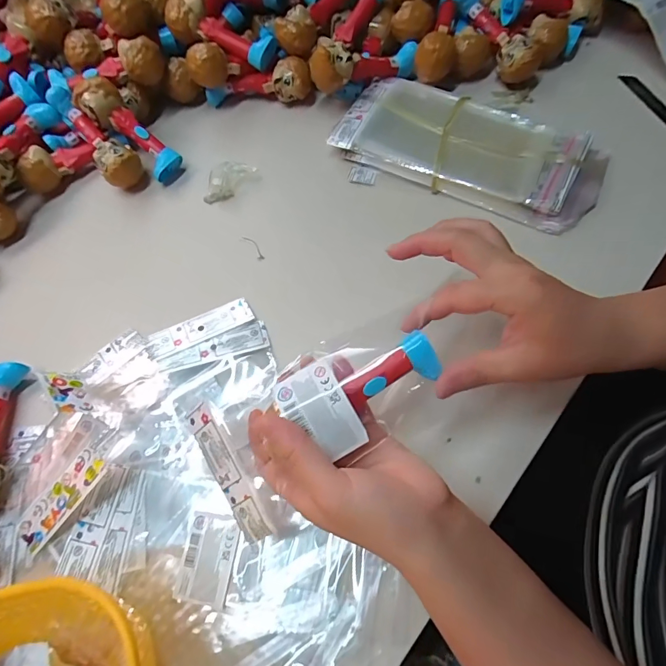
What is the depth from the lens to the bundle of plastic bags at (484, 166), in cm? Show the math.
Edges: (347, 110), (598, 196)
Physical size across the view ≈ 28.4 cm
Size in the image = √((598 − 347)² + (196 − 110)²) = 265 px
Focal length ≈ 410 px
Depth = focal length × physical size / size in the image = 410 × 28.4 / 265 = 43.9 cm
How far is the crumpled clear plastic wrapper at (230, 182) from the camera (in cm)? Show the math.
Edges: (205, 202), (246, 164)
Physical size across the view ≈ 6.2 cm
Size in the image = √((246 − 205)² + (202 − 164)²) = 56 px
Depth = focal length × physical size / size in the image = 410 × 6.2 / 56 = 45.4 cm
